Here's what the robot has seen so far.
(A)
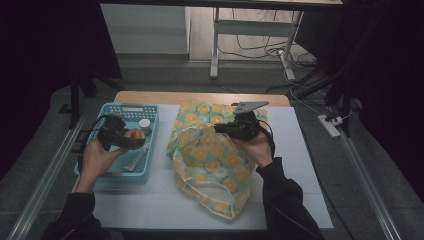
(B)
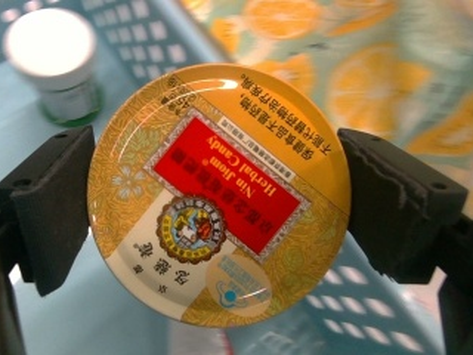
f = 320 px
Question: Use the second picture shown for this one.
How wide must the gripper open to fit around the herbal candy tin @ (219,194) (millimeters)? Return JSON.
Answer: {"estimate_mm": 62}

